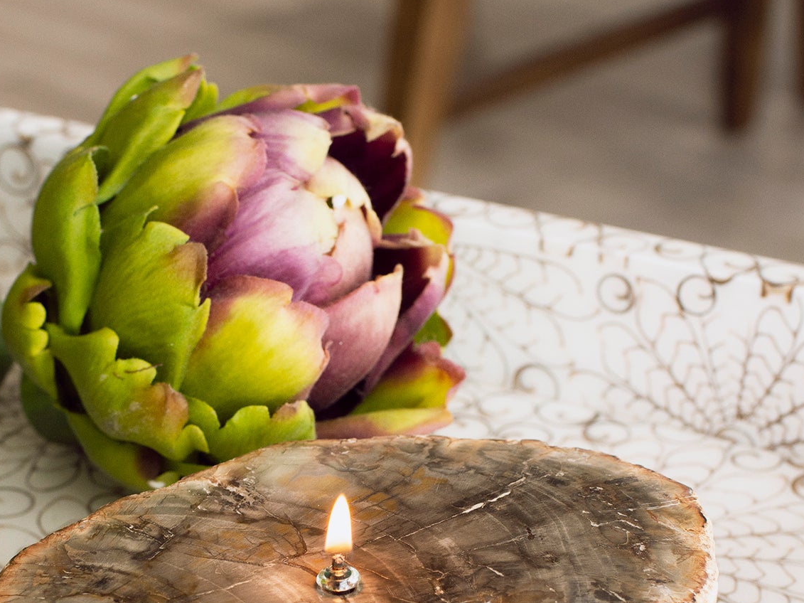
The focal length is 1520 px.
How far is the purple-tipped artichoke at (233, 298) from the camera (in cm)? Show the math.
Edge pixels: (17, 278), (452, 278)
True span ≈ 14.1 cm
Apparent span = 452 - 17 = 435 px
Distance from the camera = focal length * true span / apparent span = 1520 * 14.1 / 435 = 49.3 cm
